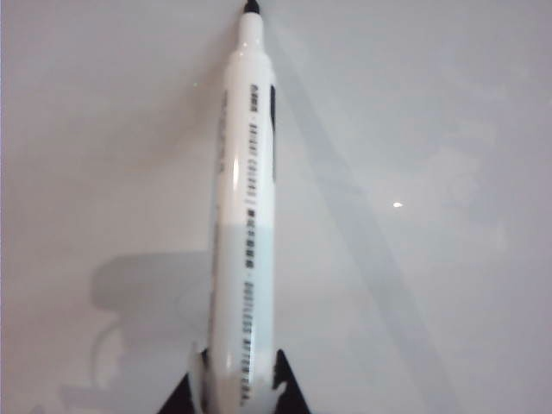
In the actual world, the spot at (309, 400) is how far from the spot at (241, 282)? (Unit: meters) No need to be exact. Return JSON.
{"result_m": 0.16}
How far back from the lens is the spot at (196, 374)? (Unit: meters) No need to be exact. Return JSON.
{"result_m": 0.09}
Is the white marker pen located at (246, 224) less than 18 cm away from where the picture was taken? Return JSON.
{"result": true}
